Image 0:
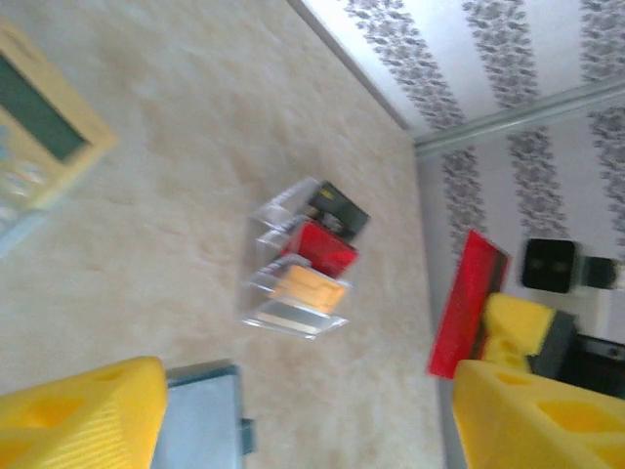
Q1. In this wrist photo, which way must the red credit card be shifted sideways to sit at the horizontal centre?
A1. left

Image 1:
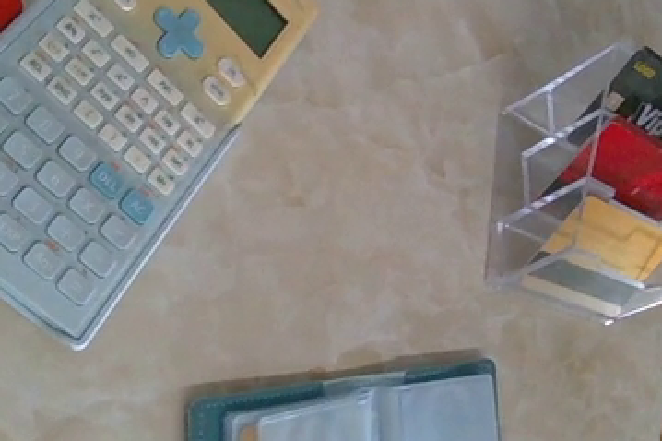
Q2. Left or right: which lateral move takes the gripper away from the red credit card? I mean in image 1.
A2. left

